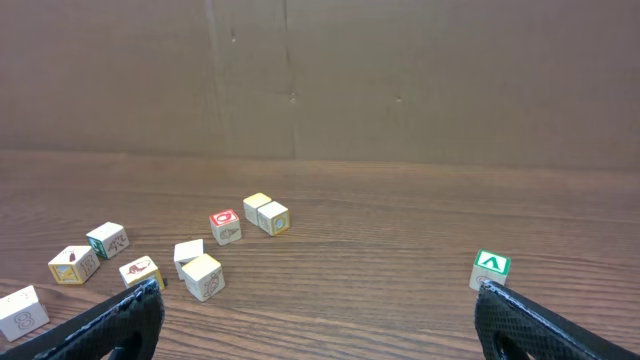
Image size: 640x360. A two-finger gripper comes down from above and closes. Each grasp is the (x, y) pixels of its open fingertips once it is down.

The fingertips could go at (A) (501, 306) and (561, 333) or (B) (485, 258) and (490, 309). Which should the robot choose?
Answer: B

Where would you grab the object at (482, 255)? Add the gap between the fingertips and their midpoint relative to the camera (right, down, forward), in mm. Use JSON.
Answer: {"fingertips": [[460, 272], [516, 291]], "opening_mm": 52, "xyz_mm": [173, 105, 327]}

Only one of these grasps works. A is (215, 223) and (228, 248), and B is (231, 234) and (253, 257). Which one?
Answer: A

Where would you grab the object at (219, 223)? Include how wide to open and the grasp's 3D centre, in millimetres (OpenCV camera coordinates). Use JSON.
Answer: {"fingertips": [[206, 240], [246, 226]], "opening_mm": 54, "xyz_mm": [-117, 71, 423]}

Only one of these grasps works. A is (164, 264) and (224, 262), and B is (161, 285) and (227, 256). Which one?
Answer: A

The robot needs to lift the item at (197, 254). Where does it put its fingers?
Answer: [[176, 288], [225, 267]]

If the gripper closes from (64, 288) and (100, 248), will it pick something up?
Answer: No

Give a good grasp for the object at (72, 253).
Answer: [[45, 271], [107, 275]]

